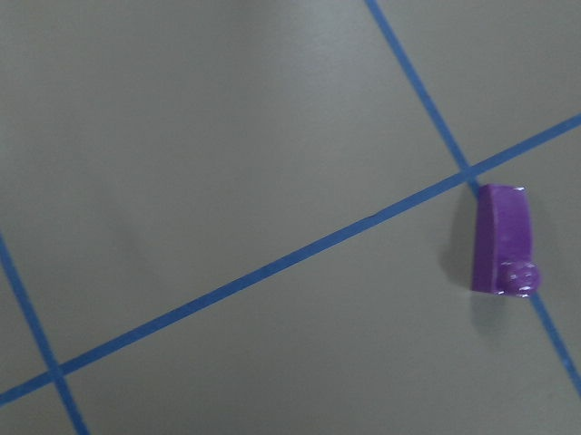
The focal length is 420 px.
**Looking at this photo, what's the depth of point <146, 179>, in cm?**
37.6 centimetres.

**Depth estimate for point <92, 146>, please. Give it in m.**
0.378 metres.

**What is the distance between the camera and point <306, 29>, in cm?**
39.6 centimetres.

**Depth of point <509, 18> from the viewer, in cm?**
40.3 centimetres.

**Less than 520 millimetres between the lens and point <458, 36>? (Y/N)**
Y.

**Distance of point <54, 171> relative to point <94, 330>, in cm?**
14.5 centimetres.

